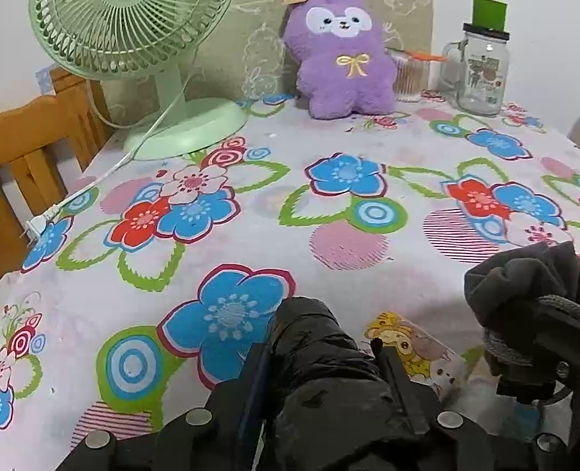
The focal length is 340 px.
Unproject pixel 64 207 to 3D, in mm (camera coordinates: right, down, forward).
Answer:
(-258, -38, 331)

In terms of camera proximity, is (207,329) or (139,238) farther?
(139,238)

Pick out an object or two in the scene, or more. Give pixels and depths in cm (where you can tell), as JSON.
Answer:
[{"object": "cotton-swab tub", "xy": [409, 79], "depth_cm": 46.2}, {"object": "green desk fan", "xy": [133, 15], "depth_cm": 24.9}, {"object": "purple plush toy", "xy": [345, 54], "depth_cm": 39.4}, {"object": "glass mug jar", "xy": [484, 65]}, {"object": "flowered tablecloth", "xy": [345, 232], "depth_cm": 24.8}]

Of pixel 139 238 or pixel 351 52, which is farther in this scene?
pixel 351 52

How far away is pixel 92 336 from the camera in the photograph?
0.192 meters

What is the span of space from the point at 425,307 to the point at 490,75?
1.344 ft

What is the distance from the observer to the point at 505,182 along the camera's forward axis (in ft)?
0.957

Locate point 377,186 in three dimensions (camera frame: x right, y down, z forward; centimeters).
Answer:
(7.6, -4.4, 29.3)

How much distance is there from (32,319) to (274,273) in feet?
0.642

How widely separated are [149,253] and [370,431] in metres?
0.230

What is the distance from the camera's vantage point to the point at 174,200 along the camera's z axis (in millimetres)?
307

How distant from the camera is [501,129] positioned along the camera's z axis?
402 mm

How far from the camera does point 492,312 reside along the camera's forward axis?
102 millimetres

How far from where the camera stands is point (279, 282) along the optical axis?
0.216 m

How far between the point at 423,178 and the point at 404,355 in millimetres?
207

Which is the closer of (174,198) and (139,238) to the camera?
(139,238)

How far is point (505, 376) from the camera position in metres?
0.105

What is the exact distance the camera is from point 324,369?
9.6 centimetres
